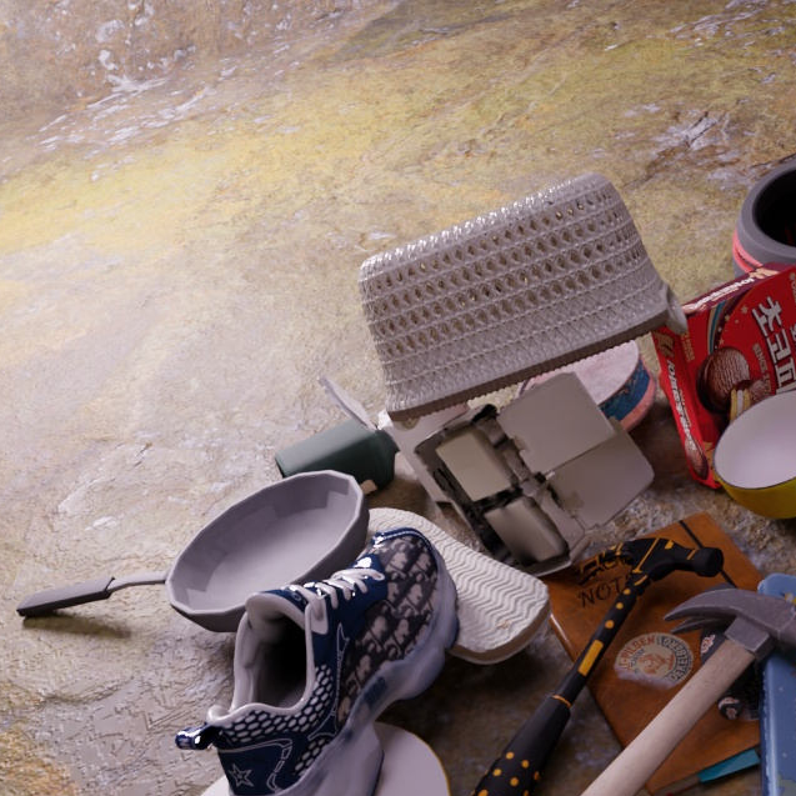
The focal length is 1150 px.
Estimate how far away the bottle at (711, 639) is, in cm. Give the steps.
Edges: (711, 588), (752, 719)
Physical size ≈ 9.6 cm
Apparent size = √((752 − 711)² + (719 − 588)²) = 137 px
Depth = focal length × physical size ÷ apparent size = 1150 × 9.6 ÷ 137 = 80.6 cm
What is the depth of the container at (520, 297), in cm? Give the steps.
Edges: (371, 339), (645, 249)
Physical size ≈ 22.8 cm
Apparent size = √((645 − 371)² + (339 − 249)²) = 288 px
Depth = focal length × physical size ÷ apparent size = 1150 × 22.8 ÷ 288 = 91.0 cm
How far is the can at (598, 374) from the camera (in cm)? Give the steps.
Edges: (517, 395), (638, 348)
Physical size ≈ 12.3 cm
Apparent size = √((638 − 517)² + (395 − 348)²) = 130 px
Depth = focal length × physical size ÷ apparent size = 1150 × 12.3 ÷ 130 = 108.8 cm
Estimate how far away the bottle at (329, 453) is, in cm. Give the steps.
Edges: (276, 452), (395, 476)
Physical size ≈ 11.4 cm
Apparent size = √((395 − 276)² + (476 − 452)²) = 121 px
Depth = focal length × physical size ÷ apparent size = 1150 × 11.4 ÷ 121 = 108.3 cm
